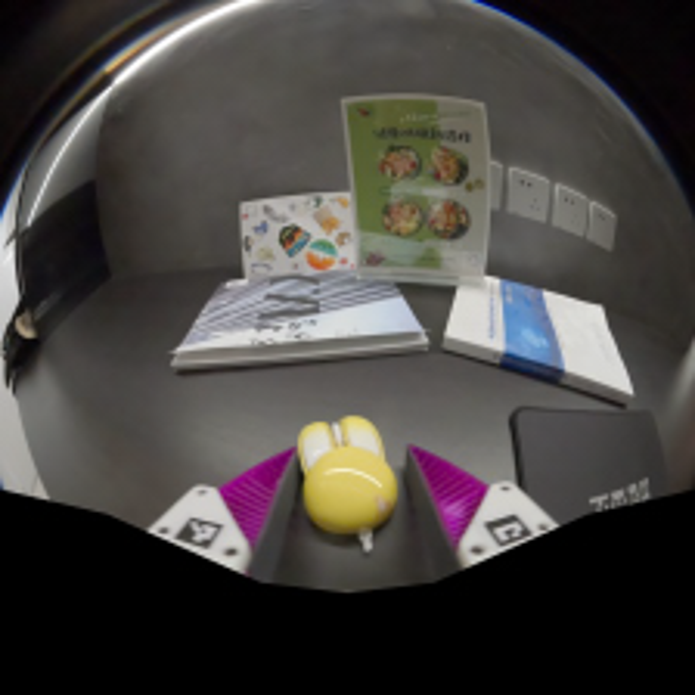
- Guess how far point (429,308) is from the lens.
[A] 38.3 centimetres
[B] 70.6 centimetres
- A
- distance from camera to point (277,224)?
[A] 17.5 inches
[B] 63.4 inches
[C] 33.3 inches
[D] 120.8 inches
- A
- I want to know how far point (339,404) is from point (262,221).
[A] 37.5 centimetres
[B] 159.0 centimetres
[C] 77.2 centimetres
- A
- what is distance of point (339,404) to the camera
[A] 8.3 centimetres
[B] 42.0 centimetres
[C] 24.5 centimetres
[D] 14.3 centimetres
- C
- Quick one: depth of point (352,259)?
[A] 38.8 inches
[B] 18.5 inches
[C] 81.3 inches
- B
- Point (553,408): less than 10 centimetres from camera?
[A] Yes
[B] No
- B
